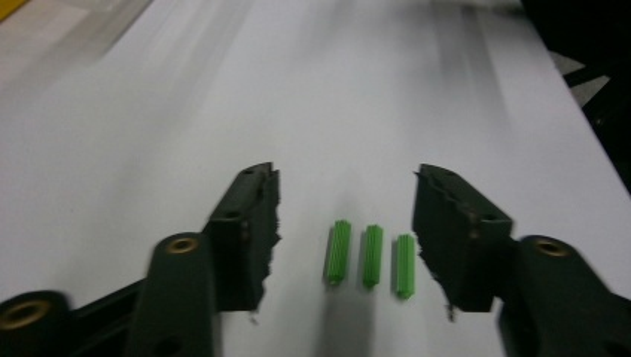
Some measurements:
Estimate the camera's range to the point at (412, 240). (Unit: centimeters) Maybe 13.4 centimeters.
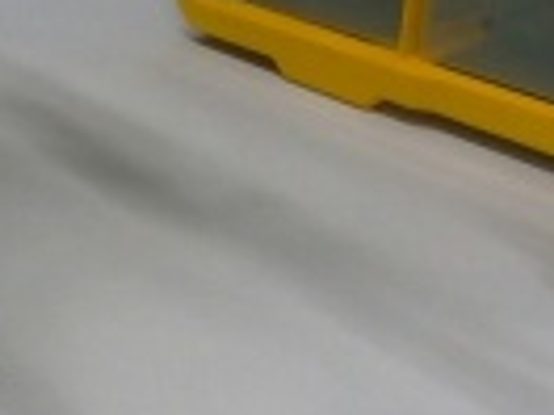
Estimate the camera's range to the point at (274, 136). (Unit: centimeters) Maybe 38.0 centimeters.
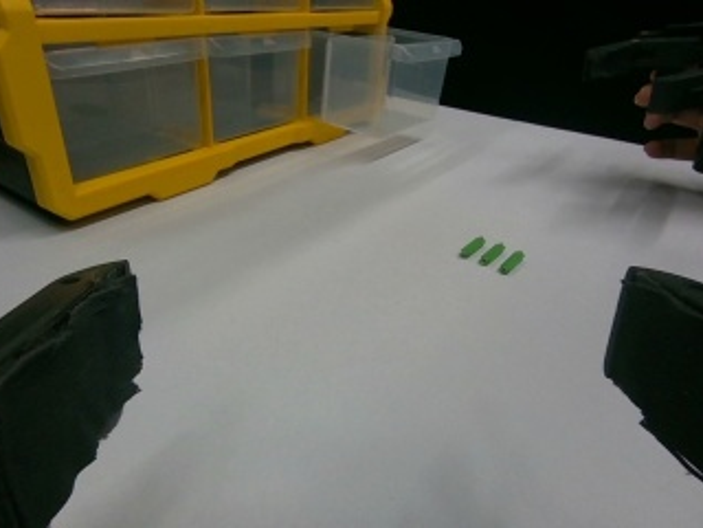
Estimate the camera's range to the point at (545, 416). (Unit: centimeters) Maybe 19.9 centimeters.
